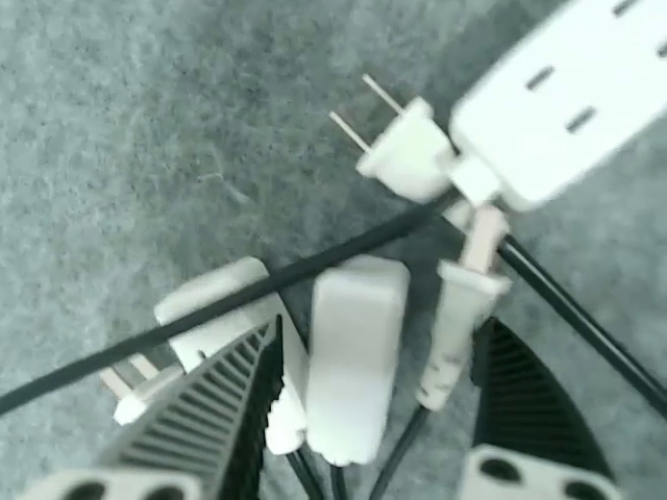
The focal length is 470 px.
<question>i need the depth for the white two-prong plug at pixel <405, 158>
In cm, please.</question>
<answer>Looks like 12.1 centimetres.</answer>
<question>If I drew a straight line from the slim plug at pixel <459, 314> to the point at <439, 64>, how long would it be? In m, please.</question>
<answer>Close to 0.067 metres.</answer>
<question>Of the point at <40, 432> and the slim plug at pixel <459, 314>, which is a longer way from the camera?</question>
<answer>The point at <40, 432>.</answer>
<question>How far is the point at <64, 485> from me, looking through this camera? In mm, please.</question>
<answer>Depth: 71 millimetres.</answer>
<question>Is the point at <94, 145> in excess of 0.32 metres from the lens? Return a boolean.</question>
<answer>False</answer>
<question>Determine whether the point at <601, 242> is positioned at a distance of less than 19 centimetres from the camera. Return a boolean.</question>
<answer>True</answer>
